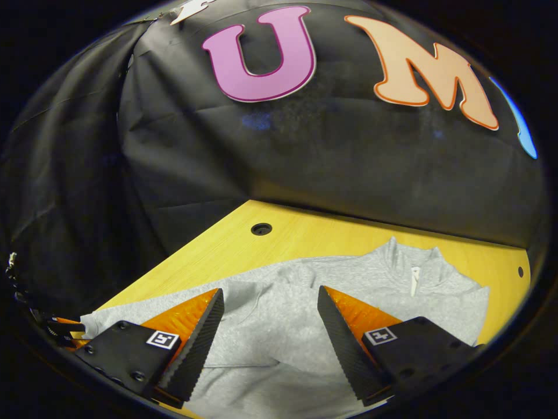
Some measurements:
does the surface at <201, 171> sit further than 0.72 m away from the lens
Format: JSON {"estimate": false}
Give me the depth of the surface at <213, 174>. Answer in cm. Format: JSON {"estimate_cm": 51.5}
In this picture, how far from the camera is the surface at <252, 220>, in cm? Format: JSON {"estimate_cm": 51.8}
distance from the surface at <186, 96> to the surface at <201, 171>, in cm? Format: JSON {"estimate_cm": 27.3}
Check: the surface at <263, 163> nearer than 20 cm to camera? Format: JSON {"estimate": false}
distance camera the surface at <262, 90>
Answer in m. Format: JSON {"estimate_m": 0.359}
